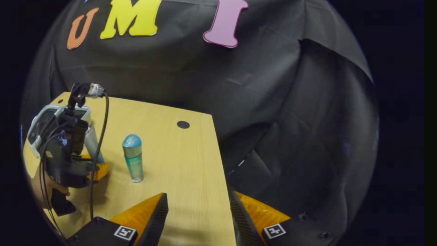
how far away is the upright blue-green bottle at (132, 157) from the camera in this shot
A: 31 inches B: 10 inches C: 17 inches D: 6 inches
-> B: 10 inches
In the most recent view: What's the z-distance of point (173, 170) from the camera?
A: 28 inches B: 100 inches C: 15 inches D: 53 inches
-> C: 15 inches
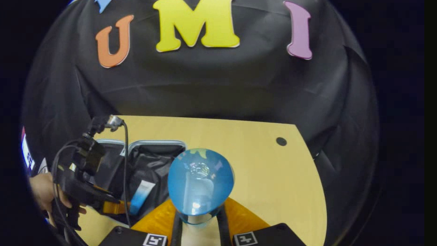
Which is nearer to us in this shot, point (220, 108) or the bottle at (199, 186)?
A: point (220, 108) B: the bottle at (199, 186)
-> B: the bottle at (199, 186)
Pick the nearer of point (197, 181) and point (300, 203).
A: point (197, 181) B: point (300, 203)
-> A: point (197, 181)
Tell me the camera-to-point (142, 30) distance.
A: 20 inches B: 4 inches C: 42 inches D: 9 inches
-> A: 20 inches
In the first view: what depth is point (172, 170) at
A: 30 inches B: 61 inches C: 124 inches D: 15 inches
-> D: 15 inches
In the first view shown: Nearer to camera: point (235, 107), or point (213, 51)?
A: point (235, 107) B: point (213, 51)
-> B: point (213, 51)
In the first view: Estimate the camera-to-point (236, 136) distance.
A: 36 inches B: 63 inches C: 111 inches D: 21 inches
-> A: 36 inches
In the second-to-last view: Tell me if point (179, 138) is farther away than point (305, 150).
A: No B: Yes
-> A: No
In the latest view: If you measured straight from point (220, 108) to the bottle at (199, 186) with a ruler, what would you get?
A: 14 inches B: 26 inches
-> B: 26 inches
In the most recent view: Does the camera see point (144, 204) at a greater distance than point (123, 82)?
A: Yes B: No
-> B: No
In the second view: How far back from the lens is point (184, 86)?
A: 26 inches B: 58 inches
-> A: 26 inches
